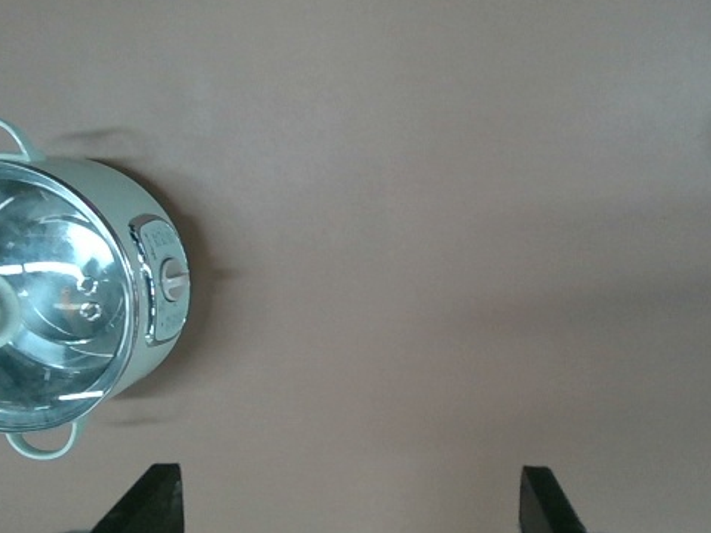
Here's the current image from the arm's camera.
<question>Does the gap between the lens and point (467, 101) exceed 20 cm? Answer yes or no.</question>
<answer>yes</answer>
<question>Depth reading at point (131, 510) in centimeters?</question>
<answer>12.5 cm</answer>
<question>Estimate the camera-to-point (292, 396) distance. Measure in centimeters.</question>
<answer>63.9 cm</answer>
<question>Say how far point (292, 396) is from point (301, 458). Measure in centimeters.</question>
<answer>7.5 cm</answer>
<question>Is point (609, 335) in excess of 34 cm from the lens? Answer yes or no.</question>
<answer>yes</answer>
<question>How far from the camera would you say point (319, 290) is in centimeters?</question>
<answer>61.9 cm</answer>
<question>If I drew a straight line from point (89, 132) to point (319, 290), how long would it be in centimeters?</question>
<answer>29.1 cm</answer>
